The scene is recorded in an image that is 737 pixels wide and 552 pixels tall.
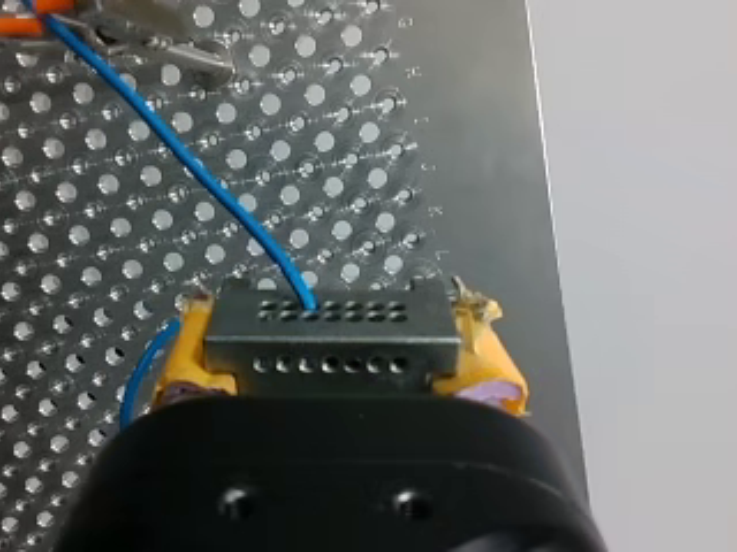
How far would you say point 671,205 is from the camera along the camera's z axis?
32.1 centimetres

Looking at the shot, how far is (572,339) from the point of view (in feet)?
1.100

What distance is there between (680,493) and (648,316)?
9.6cm

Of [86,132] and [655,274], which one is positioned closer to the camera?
[86,132]

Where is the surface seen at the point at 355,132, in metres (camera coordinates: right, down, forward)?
(-0.006, -0.063, 0.305)

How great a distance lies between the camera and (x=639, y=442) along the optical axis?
348 mm

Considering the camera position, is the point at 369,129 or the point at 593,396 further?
the point at 593,396

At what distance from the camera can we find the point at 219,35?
0.295 m

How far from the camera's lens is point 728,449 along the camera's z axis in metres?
0.350

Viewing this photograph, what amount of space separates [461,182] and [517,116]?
36mm

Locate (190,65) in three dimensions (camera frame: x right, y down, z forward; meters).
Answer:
(-0.077, -0.090, 0.293)

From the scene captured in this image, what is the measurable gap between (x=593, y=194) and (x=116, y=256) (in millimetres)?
222

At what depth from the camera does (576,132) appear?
1.029ft

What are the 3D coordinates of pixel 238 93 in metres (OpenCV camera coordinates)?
(-0.057, -0.080, 0.301)

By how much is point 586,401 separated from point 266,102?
0.208m

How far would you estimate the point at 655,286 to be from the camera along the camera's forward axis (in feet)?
1.083

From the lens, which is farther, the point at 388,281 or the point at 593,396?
the point at 593,396

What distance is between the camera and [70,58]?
298 millimetres

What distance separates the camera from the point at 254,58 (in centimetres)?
29.7

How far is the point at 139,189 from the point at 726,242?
0.883ft

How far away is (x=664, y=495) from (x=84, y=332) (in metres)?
0.299
